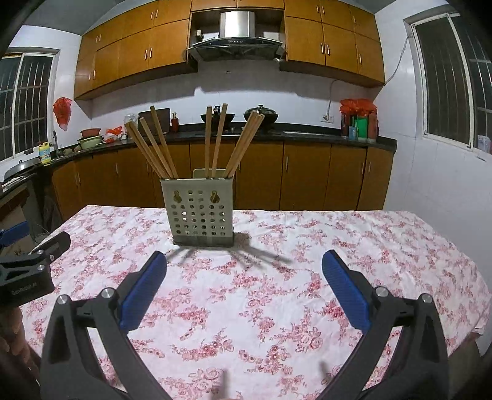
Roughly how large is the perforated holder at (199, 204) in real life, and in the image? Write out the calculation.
Physical size: about 15.4 cm
Edges: (196, 170), (196, 246)
Size in pixels = 246 - 170 = 76 px
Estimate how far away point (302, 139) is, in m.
1.412
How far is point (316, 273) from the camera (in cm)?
29.6
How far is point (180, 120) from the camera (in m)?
1.875
